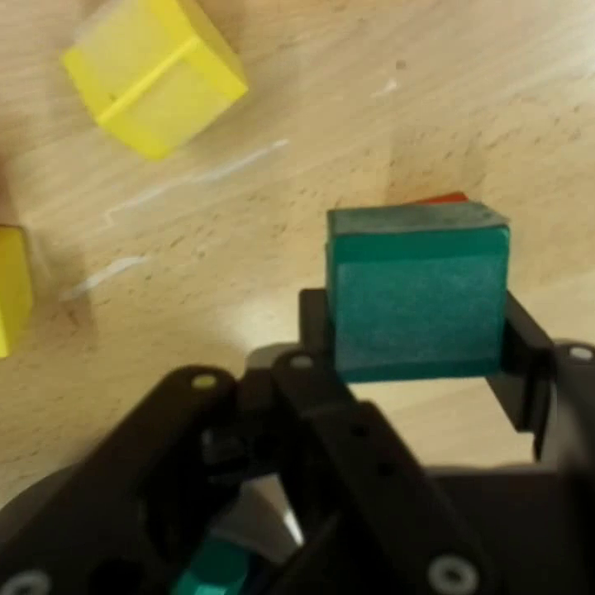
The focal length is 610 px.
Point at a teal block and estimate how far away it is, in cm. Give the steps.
Location: (420, 301)
Opposite edges: (327, 296), (507, 287)
Apparent size = sqrt((507 - 327)**2 + (296 - 287)**2) = 180 px
Physical size ~ 4.4 cm
Depth = focal length * physical size / apparent size = 610 * 4.4 / 180 = 14.9 cm
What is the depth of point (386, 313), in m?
0.149
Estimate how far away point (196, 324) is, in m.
0.266
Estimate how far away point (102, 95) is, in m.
0.182
